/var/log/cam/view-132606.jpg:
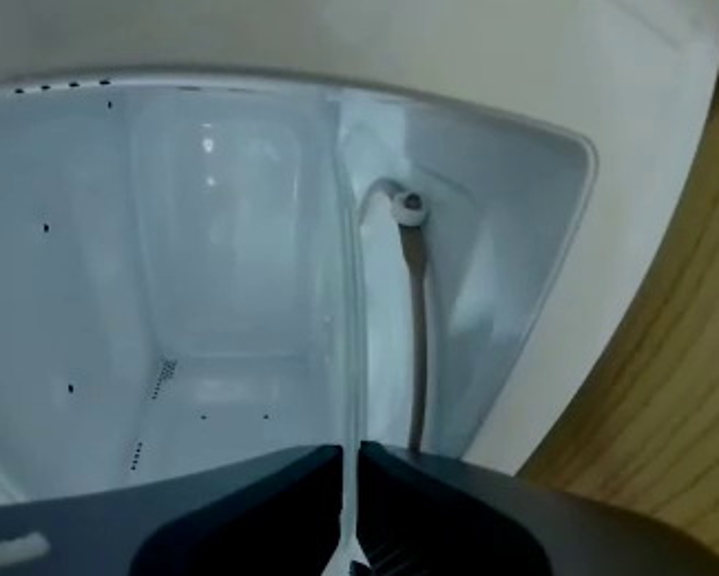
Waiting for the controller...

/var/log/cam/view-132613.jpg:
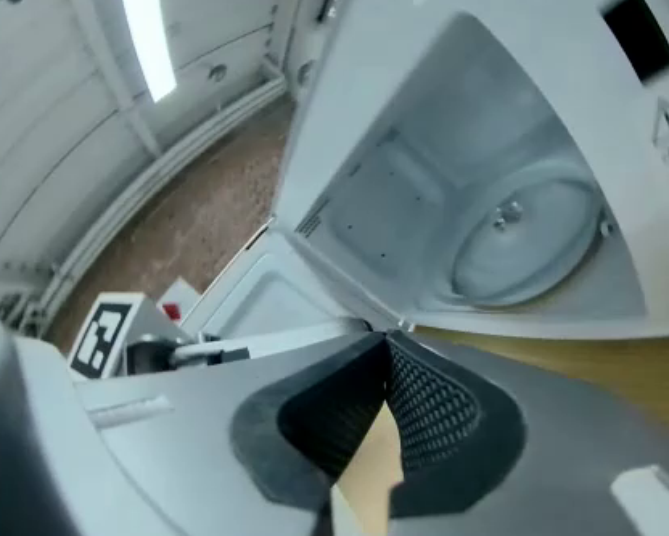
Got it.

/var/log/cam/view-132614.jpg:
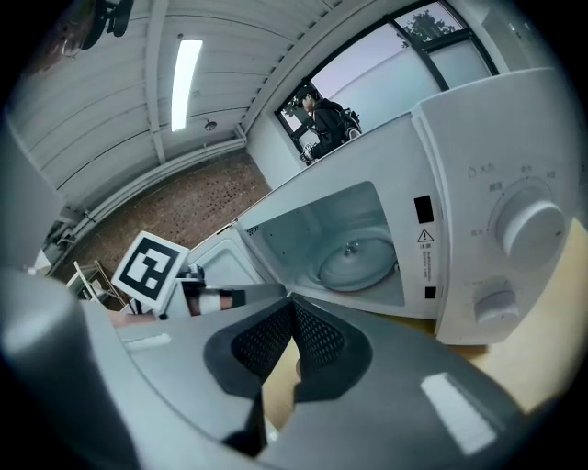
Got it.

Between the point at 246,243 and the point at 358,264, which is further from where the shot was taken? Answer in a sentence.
Of the point at 358,264 and the point at 246,243, the one sitting further away is the point at 246,243.
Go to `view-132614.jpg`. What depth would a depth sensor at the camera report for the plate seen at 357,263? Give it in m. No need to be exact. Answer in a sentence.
The depth of the plate seen at 357,263 is 0.27 meters.
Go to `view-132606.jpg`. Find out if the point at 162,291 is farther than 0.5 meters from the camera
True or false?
False
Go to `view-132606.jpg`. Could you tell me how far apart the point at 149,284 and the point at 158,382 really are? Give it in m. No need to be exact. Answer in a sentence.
The point at 149,284 and the point at 158,382 are 0.10 meters apart.
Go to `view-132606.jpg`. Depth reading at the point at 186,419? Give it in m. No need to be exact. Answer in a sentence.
From the lens, the point at 186,419 is about 0.28 meters away.
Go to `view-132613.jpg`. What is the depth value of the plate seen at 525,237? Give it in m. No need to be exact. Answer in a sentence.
The estimated depth of the plate seen at 525,237 from the camera is 0.19 meters.
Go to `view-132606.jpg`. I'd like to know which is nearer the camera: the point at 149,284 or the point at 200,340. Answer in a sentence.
Weighing the point at 149,284 against the point at 200,340 for camera distance, the nearer is the point at 149,284.
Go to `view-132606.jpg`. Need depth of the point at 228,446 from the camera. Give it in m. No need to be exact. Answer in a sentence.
The picture puts the point at 228,446 at a depth of 0.28 meters.
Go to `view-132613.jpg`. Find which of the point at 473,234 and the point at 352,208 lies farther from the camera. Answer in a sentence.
Comparing the point at 473,234 with the point at 352,208, the object at greater depth is the point at 352,208.
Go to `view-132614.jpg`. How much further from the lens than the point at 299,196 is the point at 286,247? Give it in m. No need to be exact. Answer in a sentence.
Taking the point at 299,196 as the reference, the point at 286,247 is farther away by 0.23 meters.
